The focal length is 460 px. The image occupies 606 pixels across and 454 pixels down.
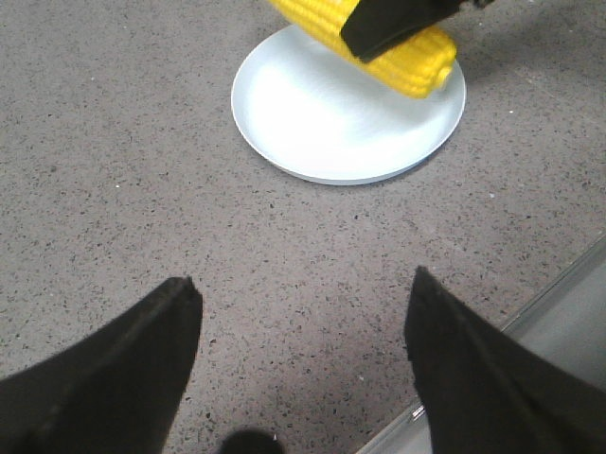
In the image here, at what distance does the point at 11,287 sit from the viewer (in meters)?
0.319

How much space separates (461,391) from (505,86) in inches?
13.66

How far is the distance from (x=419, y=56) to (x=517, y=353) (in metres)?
0.253

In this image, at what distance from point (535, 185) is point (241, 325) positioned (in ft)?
0.731

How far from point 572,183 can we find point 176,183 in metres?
0.286

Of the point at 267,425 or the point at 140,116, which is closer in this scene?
the point at 267,425

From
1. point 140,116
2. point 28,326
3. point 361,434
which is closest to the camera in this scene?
point 361,434

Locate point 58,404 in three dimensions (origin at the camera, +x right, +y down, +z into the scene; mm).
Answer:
(-34, 28, 65)

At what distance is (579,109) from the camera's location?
36.2 cm

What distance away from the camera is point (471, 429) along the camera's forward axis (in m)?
0.086

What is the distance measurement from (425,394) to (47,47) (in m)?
0.493

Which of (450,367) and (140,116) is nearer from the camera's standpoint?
(450,367)

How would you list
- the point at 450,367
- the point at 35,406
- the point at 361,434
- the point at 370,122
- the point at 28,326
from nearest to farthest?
the point at 35,406
the point at 450,367
the point at 361,434
the point at 28,326
the point at 370,122

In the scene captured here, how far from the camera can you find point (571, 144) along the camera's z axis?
34.5 centimetres

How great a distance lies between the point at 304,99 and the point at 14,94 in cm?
26.7

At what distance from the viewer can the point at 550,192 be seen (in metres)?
0.324

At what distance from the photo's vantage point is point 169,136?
383 mm

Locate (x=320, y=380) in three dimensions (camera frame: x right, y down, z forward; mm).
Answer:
(10, 101, 269)

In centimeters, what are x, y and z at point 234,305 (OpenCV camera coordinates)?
(-4.5, 6.4, 29.8)

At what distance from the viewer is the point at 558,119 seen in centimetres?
35.8

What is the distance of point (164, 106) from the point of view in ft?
1.320

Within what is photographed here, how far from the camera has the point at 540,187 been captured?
1.071 feet

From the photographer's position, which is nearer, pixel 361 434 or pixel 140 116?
pixel 361 434
